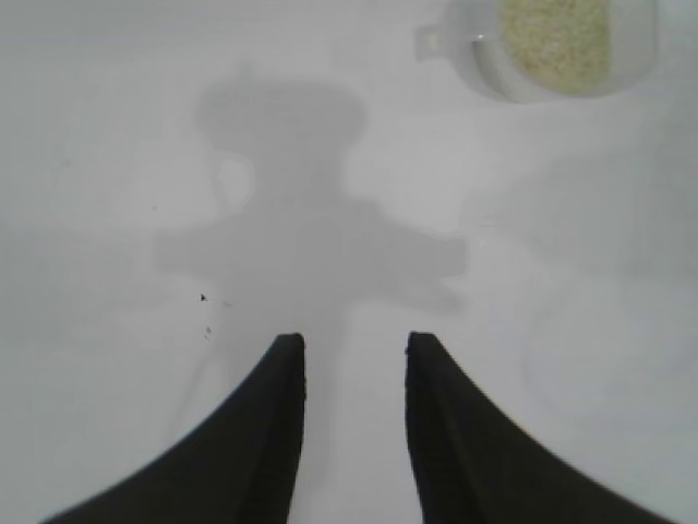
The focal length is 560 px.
**What's the camera depth reading for the spot at <96, 66>? (in cm) Tell me briefly.**
Estimated at 30.4 centimeters.

**Camera distance of the spot at <359, 177>? (in cm) Tell me briefly.**
30.8 centimeters, roughly.

**How far away from the viewer does the spot at <550, 443> sit? (in cm) Tell me briefly.**
Around 32.9 centimeters.

**From the camera, how far is the spot at <118, 274>? (in cm) Tell me briefly.**
Roughly 32.3 centimeters from the viewpoint.

**Tell me the distance from the viewpoint to the spot at <510, 245>. (in cm) Answer in a sentence.**
It's about 31.1 centimeters away.

**How far does the camera sit from the spot at <440, 242>? (in cm) Tell me briefly.**
About 31.3 centimeters.

**Tell me the distance between the spot at <359, 177> and the spot at <510, 245>. (in cm) Answer in a sentence.**
That's roughly 9.1 centimeters.

**i need the depth for the spot at <654, 503>
(in cm) Tell me briefly.**
33.3 centimeters from the camera.

